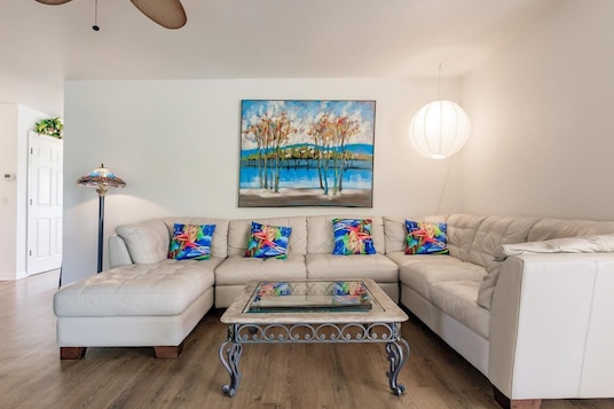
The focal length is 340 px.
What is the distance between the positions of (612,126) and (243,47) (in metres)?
2.91

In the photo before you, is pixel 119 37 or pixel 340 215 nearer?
pixel 119 37

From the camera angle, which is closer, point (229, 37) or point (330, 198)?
point (229, 37)

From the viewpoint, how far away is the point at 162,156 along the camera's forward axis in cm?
411

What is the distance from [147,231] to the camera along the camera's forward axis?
10.4 ft

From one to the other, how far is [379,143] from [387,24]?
140 centimetres

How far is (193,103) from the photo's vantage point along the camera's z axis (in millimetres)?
4103

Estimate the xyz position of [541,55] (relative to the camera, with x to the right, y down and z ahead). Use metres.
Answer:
(1.85, -1.17, 2.64)

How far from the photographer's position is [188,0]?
2569mm

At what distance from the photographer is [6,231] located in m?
4.85

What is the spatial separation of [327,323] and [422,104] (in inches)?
123

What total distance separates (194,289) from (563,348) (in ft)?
7.10

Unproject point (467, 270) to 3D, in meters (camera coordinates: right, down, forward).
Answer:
(1.23, 0.51, 2.52)

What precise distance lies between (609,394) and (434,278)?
1.10 meters

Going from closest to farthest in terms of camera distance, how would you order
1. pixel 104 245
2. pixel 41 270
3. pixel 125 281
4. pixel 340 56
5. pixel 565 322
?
pixel 565 322 → pixel 125 281 → pixel 340 56 → pixel 104 245 → pixel 41 270

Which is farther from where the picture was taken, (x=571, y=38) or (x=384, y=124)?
(x=384, y=124)

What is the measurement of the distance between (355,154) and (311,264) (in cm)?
151

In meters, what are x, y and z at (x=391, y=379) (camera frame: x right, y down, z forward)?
(0.44, 0.91, 1.71)

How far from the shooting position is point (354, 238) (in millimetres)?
3460

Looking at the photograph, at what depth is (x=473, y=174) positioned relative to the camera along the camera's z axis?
3653 mm

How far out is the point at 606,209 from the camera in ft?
6.64

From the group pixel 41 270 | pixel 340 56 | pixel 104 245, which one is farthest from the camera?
pixel 41 270

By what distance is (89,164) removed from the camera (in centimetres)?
416
